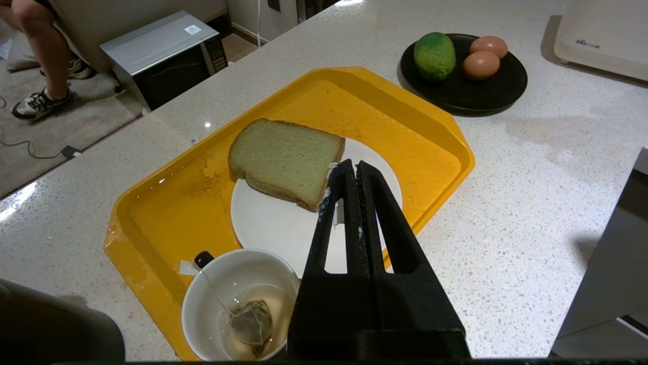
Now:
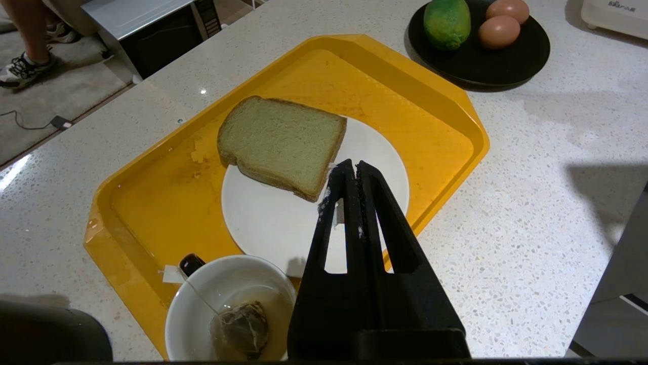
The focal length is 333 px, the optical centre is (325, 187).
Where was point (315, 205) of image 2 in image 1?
[316, 210]
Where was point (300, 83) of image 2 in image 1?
[303, 109]
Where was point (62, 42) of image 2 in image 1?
[77, 78]
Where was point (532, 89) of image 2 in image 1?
[513, 115]
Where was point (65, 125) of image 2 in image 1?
[74, 155]
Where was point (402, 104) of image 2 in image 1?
[395, 127]
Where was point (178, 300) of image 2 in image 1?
[193, 291]
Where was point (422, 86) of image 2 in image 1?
[413, 111]
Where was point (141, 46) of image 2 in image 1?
[151, 82]
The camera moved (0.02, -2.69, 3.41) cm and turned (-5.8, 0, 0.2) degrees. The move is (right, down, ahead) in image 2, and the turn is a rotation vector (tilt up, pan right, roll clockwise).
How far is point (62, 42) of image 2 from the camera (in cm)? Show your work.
Match in image 1: (77, 78)
Lens distortion: small
With the camera's turn undone = (77, 78) rotated by (5.8, 0, -0.2) degrees = (67, 40)
Shift in x = 67 - 62 = 5 px, too small to triangulate
Depth: about 172.3 cm
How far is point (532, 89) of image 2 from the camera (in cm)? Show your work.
Match in image 1: (513, 115)
Lens distortion: small
With the camera's turn undone = (513, 115) rotated by (5.8, 0, -0.2) degrees = (518, 78)
Shift in x = 518 - 532 = -14 px
Pixels from centre = 518 - 325 = 193 px
Depth = (focal length * move right - pixels from centre * move ahead) / shift = (333 * 0.02 - 193 * 3.41) / (-14) = (6.66 - 658.13) / (-14) = -651.47 / (-14) = 46.5 cm
